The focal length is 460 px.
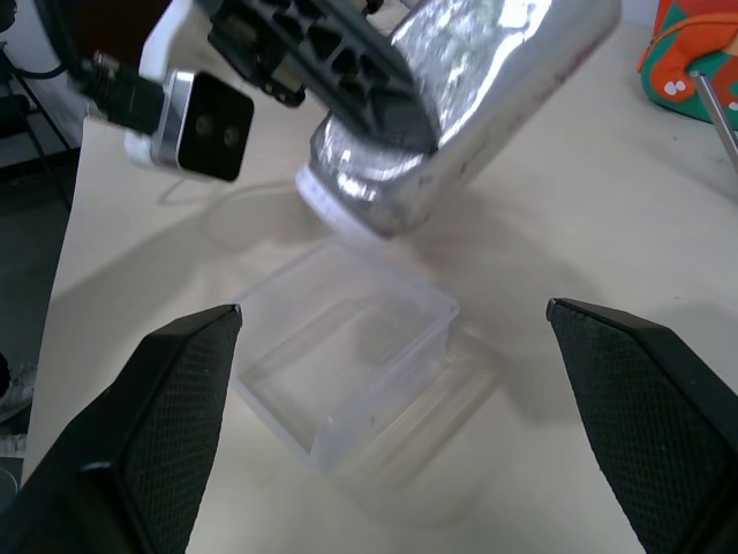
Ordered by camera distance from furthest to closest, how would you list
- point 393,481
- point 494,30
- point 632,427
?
point 393,481 > point 494,30 > point 632,427

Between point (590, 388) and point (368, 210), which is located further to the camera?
point (368, 210)

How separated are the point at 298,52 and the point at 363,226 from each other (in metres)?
0.052

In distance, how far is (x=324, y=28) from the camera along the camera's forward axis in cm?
11.1

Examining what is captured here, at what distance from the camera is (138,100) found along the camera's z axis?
0.163m

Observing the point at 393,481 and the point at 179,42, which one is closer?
the point at 179,42

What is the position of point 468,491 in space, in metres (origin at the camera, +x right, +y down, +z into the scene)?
(0.051, 0.102, 0.212)

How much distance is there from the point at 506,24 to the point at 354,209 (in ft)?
0.207

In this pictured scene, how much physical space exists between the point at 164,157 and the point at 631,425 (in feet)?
0.562

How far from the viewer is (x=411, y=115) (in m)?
0.119

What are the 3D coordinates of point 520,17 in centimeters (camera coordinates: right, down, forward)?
(4.1, -6.6, 11.6)

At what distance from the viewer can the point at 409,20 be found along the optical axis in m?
0.124

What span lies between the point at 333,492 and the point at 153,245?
0.266 metres

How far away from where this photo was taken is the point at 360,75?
11.4 cm

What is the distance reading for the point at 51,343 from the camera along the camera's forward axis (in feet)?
1.033

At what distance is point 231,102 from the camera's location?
179 mm

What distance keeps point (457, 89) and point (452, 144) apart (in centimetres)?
1.4

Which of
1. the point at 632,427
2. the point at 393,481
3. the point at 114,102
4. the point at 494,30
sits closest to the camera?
the point at 632,427

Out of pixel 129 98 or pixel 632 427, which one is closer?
pixel 632 427

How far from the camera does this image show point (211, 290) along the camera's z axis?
33.6 cm

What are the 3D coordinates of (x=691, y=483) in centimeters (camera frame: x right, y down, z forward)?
(4.5, 2.8, 6.1)

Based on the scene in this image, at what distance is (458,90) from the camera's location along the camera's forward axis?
0.397 feet

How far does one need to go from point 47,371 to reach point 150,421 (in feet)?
0.986
